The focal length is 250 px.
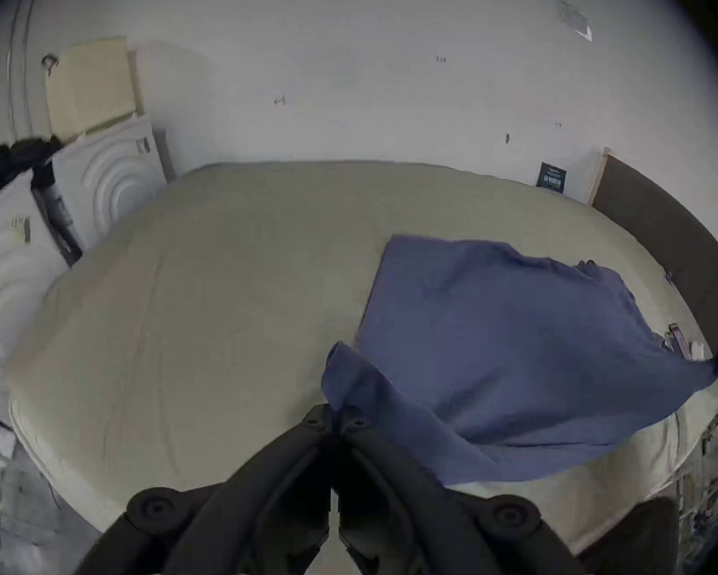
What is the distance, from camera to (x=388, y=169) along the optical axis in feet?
2.813

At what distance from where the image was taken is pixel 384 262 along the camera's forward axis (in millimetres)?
376

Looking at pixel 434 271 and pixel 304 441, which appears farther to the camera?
pixel 434 271

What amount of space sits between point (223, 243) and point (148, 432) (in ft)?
1.154

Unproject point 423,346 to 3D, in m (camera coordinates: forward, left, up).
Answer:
(0.267, -0.071, -0.064)

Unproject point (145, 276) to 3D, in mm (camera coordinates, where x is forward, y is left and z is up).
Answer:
(356, 392, 27)

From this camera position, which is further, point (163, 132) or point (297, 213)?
point (163, 132)

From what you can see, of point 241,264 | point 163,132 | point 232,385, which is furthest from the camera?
point 163,132

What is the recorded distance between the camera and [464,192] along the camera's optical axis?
2.317 ft

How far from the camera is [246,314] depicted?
11.90 inches

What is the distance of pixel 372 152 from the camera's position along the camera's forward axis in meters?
0.973

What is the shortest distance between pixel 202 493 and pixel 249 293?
0.310m

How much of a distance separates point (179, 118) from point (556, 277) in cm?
148.7

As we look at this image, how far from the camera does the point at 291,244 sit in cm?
42.4

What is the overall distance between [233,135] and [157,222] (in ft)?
2.092

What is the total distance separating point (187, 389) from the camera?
0.711ft

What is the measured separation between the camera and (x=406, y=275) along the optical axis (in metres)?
0.349

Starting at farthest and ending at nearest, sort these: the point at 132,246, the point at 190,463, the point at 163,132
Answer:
the point at 163,132, the point at 132,246, the point at 190,463

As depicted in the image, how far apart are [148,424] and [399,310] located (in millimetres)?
321

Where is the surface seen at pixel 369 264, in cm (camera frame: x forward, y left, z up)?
(38.8, -1.6, 3.5)

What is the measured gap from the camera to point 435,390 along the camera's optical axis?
232 mm

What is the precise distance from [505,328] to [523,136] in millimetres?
1090

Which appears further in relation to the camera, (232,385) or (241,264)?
(241,264)
